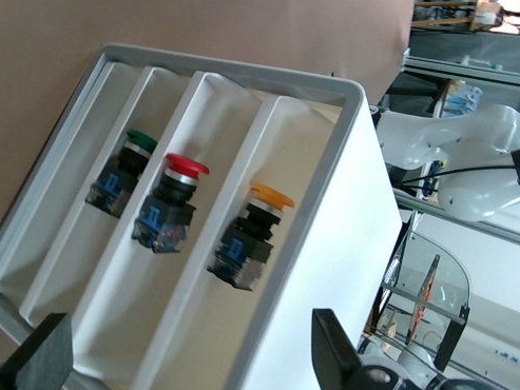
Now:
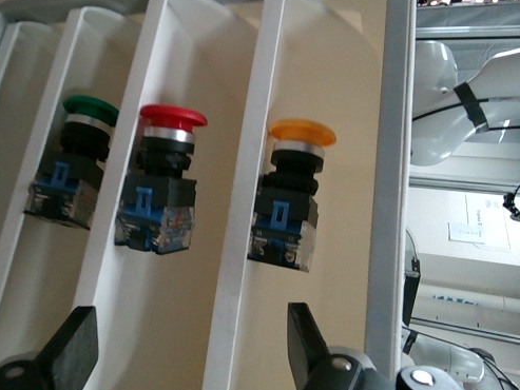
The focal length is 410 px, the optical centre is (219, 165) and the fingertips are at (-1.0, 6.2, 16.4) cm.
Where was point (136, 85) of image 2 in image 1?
[169, 136]
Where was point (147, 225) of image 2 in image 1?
[151, 231]
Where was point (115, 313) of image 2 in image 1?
[122, 280]
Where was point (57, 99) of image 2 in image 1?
[122, 128]
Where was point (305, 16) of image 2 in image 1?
[295, 111]
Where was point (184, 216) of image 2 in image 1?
[178, 231]
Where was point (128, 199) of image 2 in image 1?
[145, 211]
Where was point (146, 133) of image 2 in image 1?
[166, 171]
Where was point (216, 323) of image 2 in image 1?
[171, 305]
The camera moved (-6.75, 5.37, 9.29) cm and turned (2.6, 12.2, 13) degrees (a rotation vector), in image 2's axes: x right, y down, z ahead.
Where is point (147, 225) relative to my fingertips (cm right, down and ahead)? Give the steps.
Same point in image 1: (151, 231)
Lens distortion: small
With the camera's turn undone = (151, 231) rotated by (-2.6, -12.2, -13) degrees = (77, 279)
Parallax in x = 77 - 147 = -70 px
Pixels from centre = 77 - 219 = -142 px
Depth = (focal length * move right - pixels from centre * move ahead) / parallax = (410 * (-6.75) - (-142) * 9.29) / (-70) = (-2767.5 - (-1319.18)) / (-70) = -1448.32 / (-70) = 20.7 cm
Right of the camera = (x - centre x) * depth / focal length = (147 - 219) * 20.7 / 410 = -3.6 cm
Down from the camera = (y - centre y) * depth / focal length = (225 - 165) * 20.7 / 410 = 3.0 cm
From the fingertips = (right, down, depth) - fingertips = (-3.6, 3.0, 20.7) - (-1.0, 6.2, 16.4) = (-2.6, -3.2, 4.3) cm
Between the fingers? no
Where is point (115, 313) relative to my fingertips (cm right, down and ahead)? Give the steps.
Same point in image 1: (122, 280)
Lens distortion: small
With the camera's turn undone = (122, 280) rotated by (-2.6, -12.2, -13) degrees = (56, 340)
Parallax in x = 56 - 115 = -59 px
Pixels from centre = 56 - 219 = -163 px
Depth = (focal length * move right - pixels from centre * move ahead) / parallax = (410 * (-6.75) - (-163) * 9.29) / (-59) = (-2767.5 - (-1514.27)) / (-59) = -1253.23 / (-59) = 21.2 cm
Right of the camera = (x - centre x) * depth / focal length = (115 - 219) * 21.2 / 410 = -5.4 cm
Down from the camera = (y - centre y) * depth / focal length = (313 - 165) * 21.2 / 410 = 7.7 cm
From the fingertips = (right, down, depth) - fingertips = (-5.4, 7.7, 21.2) - (-1.0, 6.2, 16.4) = (-4.4, 1.5, 4.8) cm
Between the fingers? no
